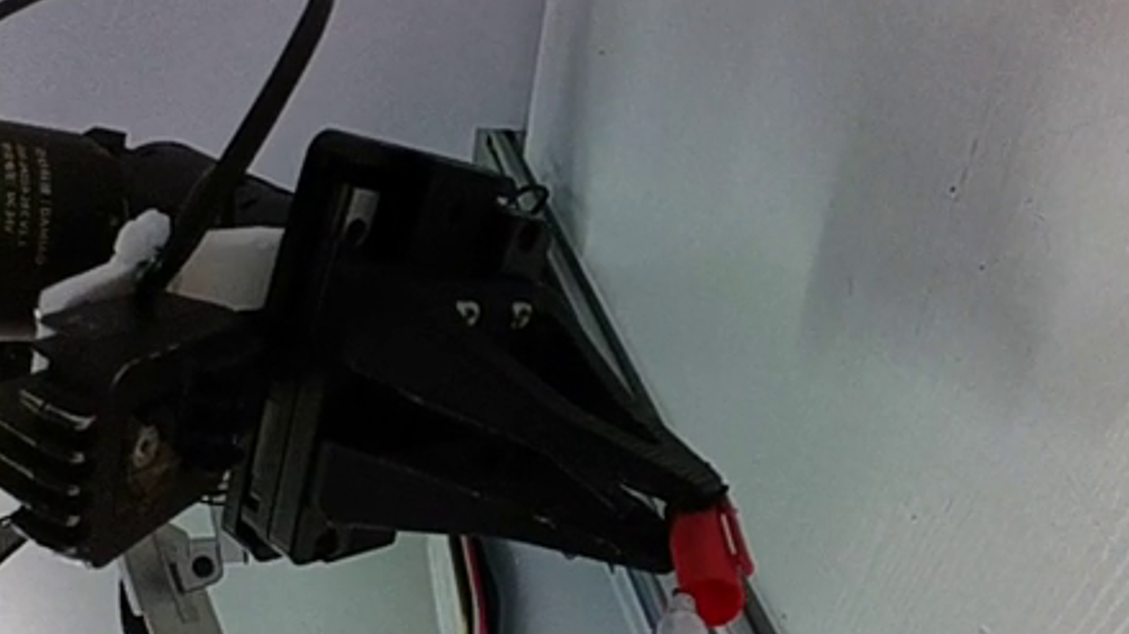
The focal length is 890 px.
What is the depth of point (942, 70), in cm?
22.5
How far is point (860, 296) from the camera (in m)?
0.269
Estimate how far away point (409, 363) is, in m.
0.169
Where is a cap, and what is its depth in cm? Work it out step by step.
Position in the image: (706, 550)
Edges: (677, 575), (749, 557)
Span in pixels = √((749 − 677)² + (575 − 557)²) = 74 px
Physical span ≈ 1.4 cm
Distance = focal length × physical span / span in pixels = 890 × 1.4 / 74 = 16.8 cm
